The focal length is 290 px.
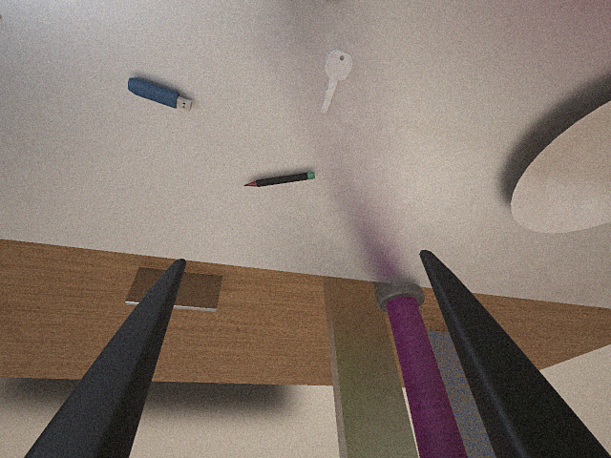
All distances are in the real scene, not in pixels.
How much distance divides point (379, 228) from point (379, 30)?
0.25 metres

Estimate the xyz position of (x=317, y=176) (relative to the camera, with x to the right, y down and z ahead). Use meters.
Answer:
(0.014, -0.063, 0.344)

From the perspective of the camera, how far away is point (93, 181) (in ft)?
1.11

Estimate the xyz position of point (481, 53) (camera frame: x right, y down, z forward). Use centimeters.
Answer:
(15.5, -15.4, 25.3)

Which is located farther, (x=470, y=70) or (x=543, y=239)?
(x=543, y=239)

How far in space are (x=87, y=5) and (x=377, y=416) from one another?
1.78 m

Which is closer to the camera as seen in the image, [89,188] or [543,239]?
[89,188]

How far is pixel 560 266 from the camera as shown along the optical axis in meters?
0.52

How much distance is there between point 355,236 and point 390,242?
60 mm

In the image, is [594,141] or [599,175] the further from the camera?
[599,175]

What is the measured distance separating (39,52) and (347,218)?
348 mm

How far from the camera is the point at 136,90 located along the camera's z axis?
0.830ft

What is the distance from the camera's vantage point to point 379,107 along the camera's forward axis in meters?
0.28

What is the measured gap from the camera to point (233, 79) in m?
0.26

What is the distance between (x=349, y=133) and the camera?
30.4 centimetres

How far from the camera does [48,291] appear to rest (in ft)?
6.92

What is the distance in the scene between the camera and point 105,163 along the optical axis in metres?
0.32
